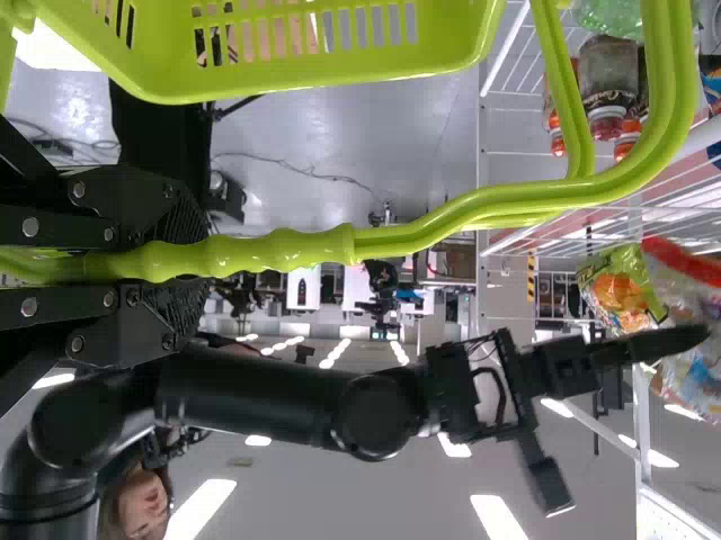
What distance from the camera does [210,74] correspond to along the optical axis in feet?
1.068

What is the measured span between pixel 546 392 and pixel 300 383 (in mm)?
232

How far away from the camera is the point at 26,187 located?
0.129 m

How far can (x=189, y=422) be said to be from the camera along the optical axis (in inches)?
16.32

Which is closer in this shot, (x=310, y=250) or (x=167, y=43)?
(x=310, y=250)

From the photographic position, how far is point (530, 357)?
16.62 inches

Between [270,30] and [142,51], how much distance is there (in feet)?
0.295

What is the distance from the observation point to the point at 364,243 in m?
0.166

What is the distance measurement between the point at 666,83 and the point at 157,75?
0.310 metres

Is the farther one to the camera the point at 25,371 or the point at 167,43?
the point at 167,43

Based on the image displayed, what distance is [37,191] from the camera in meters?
0.132

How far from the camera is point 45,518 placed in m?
0.376

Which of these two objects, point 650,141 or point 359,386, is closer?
point 650,141

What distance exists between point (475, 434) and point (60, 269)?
375 mm

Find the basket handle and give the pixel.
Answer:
[282,253]

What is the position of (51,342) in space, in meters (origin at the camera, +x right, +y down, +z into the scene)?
(-0.095, 0.024, 0.135)

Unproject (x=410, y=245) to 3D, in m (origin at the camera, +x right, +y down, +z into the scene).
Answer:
(0.019, -0.008, 0.169)

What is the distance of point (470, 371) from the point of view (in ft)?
1.407
